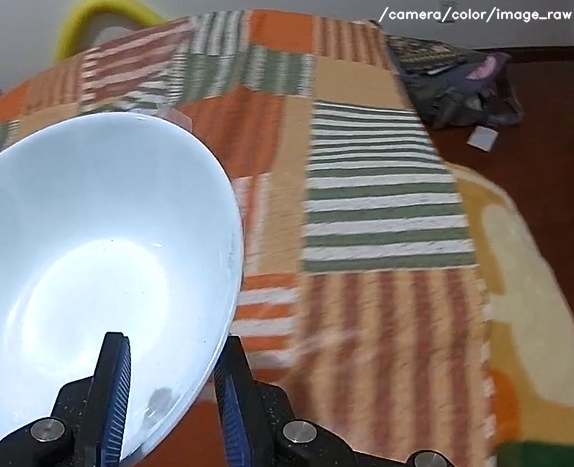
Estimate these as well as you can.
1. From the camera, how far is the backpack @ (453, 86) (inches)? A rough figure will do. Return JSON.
{"result_in": 50}
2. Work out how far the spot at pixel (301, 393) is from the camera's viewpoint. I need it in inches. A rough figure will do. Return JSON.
{"result_in": 10}
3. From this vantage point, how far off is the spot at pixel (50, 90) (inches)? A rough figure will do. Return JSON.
{"result_in": 26}
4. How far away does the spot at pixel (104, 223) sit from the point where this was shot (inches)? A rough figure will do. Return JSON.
{"result_in": 6}
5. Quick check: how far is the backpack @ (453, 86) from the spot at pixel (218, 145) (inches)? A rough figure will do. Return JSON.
{"result_in": 44}
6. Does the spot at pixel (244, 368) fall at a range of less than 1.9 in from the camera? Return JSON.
{"result": false}
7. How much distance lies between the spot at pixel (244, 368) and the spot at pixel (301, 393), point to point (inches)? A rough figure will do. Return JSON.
{"result_in": 6}
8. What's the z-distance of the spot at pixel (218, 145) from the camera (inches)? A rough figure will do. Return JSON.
{"result_in": 17}
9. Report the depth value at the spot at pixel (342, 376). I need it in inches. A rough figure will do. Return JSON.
{"result_in": 10}
